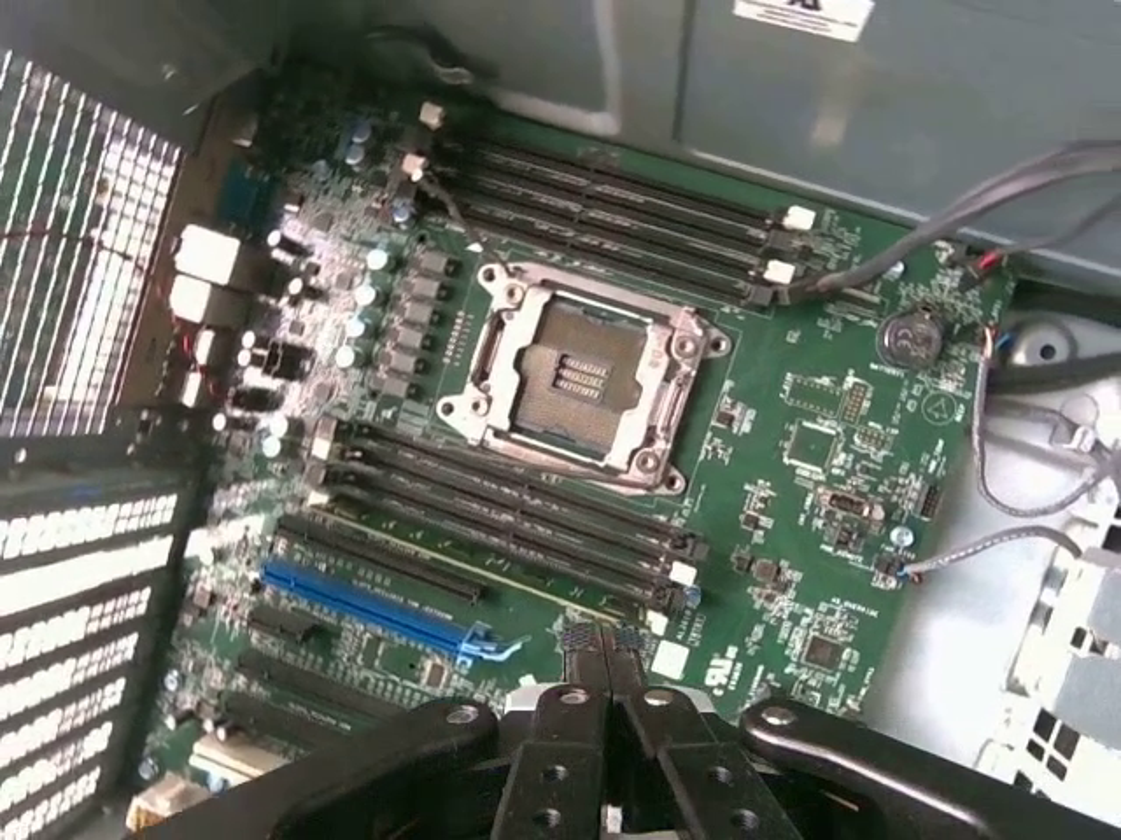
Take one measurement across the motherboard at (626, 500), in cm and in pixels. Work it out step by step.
Real size: about 28.4 cm
Edge pixels: (209, 420), (914, 556)
Size in pixels = sqrt((914 - 209)^2 + (556 - 420)^2) = 718 px
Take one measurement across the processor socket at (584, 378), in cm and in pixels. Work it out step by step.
Real size: about 8.4 cm
Edge pixels: (477, 346), (684, 409)
Size in pixels = sqrt((684 - 477)^2 + (409 - 346)^2) = 216 px
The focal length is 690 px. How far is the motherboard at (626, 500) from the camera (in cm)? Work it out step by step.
Distance = focal length * real size / size in pixels = 690 * 28.4 / 718 = 27.3 cm
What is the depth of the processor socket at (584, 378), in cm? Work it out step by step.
Distance = focal length * real size / size in pixels = 690 * 8.4 / 216 = 26.8 cm
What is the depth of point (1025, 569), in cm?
26.7
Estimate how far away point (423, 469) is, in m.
0.278
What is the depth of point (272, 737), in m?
0.290
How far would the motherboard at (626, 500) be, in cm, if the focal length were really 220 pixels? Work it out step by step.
Distance = focal length * real size / size in pixels = 220 * 28.4 / 718 = 8.7 cm
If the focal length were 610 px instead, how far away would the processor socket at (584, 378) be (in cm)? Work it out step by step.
Distance = focal length * real size / size in pixels = 610 * 8.4 / 216 = 23.7 cm
